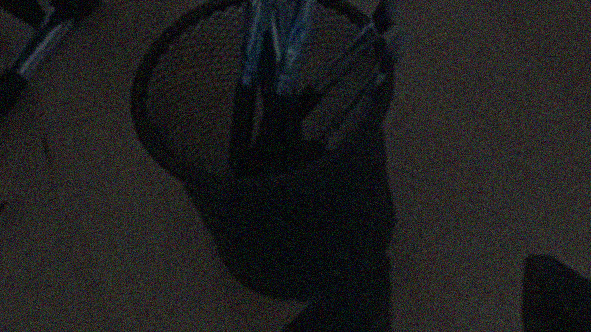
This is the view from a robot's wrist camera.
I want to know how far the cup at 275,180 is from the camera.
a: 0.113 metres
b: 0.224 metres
b
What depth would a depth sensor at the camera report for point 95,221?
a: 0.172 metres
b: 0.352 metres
b
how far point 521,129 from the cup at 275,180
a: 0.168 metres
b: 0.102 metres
a
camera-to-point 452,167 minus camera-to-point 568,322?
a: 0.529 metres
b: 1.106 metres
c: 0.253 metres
c
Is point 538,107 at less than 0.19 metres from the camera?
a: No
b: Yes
a
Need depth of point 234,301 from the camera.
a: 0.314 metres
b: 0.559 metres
a
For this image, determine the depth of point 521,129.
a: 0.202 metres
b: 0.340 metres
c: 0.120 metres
b
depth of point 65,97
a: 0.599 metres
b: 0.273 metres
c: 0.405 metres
c
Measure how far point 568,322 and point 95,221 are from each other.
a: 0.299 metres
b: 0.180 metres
a
